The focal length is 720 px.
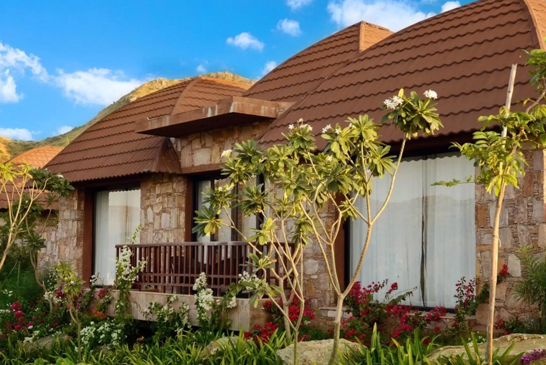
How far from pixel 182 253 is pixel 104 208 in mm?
3979

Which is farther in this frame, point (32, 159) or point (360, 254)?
point (32, 159)

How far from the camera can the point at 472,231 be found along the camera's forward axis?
31.1 feet

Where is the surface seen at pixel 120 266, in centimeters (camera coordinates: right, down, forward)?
(-275, 151, 1301)

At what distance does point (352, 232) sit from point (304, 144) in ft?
13.0

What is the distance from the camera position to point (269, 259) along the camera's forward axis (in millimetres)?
8458

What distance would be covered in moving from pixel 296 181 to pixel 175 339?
510 cm

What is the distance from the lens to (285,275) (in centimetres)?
925

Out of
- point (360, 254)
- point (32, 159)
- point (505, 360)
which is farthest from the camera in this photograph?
point (32, 159)

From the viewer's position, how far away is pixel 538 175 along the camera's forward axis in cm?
866

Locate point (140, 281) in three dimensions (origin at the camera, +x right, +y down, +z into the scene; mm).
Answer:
(-2382, 1784, 12975)

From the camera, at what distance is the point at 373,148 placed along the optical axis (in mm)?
6891

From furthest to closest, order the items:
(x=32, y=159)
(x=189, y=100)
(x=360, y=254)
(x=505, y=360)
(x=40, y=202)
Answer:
(x=32, y=159)
(x=40, y=202)
(x=189, y=100)
(x=360, y=254)
(x=505, y=360)

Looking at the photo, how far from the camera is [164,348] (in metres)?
10.2

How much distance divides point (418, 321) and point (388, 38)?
16.4 feet

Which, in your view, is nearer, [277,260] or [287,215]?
[287,215]

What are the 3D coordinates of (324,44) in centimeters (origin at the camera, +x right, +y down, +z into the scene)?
(99, -266, 1404)

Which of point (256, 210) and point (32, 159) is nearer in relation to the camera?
point (256, 210)

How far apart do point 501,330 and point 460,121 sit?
8.56 feet

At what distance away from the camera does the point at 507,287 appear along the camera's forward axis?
880 centimetres

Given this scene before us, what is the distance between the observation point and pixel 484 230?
9151mm

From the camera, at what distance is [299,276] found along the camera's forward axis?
424 inches

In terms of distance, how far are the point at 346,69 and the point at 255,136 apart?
1926mm
